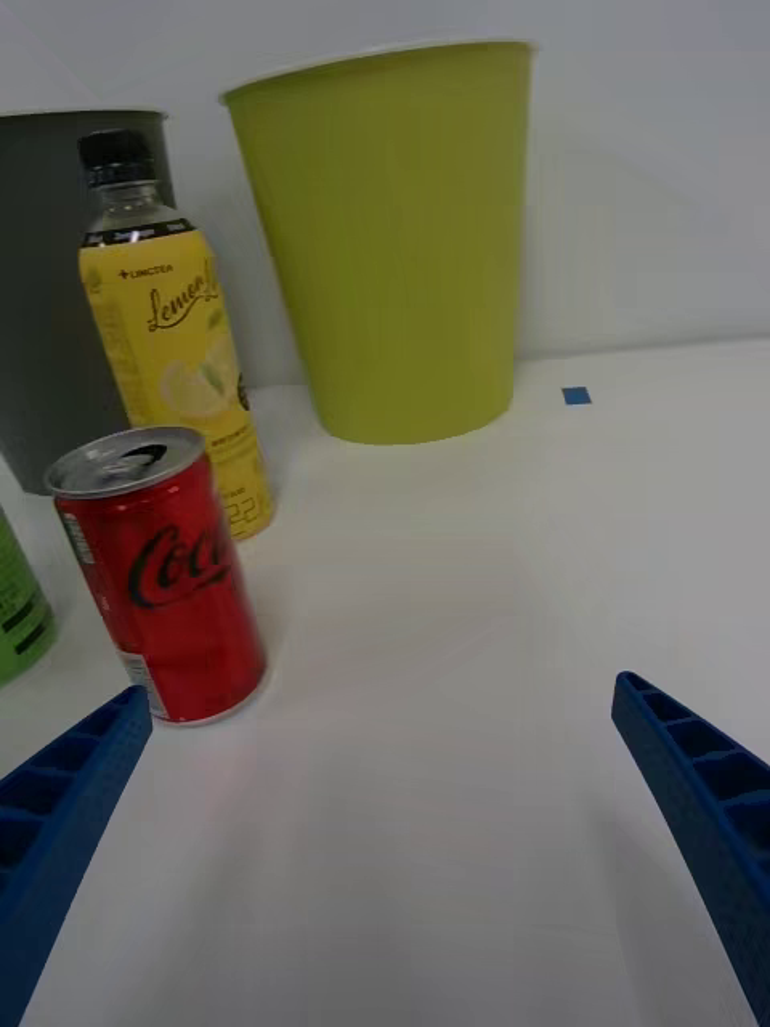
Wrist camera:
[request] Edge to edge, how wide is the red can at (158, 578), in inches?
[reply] 1.9 inches
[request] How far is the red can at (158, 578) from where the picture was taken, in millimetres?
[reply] 205 millimetres
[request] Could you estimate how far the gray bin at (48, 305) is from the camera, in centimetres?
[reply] 38.2 centimetres
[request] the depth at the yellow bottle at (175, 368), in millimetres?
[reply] 306 millimetres
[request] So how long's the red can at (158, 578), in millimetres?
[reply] 111 millimetres
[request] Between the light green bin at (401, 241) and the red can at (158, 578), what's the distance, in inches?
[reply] 10.6 inches
